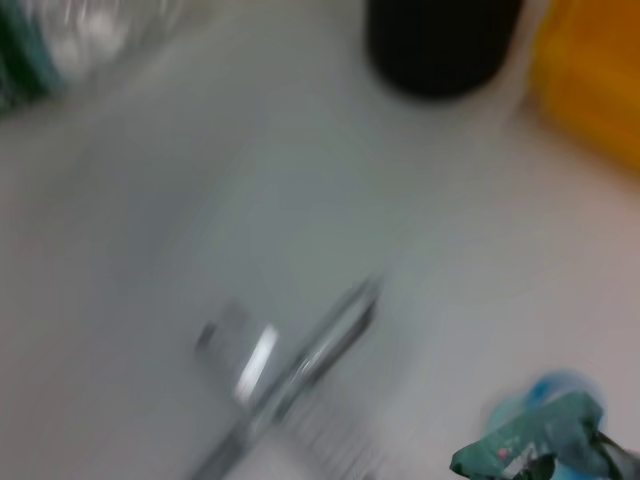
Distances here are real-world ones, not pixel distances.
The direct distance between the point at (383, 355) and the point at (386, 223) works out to 7 centimetres.
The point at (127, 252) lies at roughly 31 centimetres from the camera.
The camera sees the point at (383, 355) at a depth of 29 centimetres.
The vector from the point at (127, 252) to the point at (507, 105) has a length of 21 centimetres.
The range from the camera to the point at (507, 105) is 31 centimetres.
